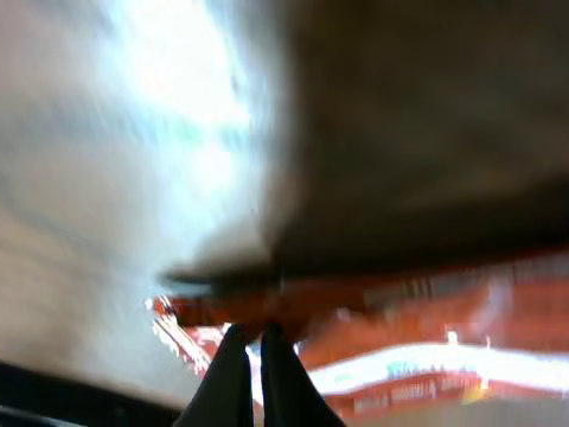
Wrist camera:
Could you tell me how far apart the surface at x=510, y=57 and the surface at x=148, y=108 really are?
around 62 mm
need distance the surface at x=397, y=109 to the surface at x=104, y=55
around 53 mm
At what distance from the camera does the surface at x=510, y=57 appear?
around 63 mm
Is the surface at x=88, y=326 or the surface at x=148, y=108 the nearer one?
the surface at x=148, y=108
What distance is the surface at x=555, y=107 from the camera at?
around 69 mm
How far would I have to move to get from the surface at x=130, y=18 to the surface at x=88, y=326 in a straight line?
around 130 mm
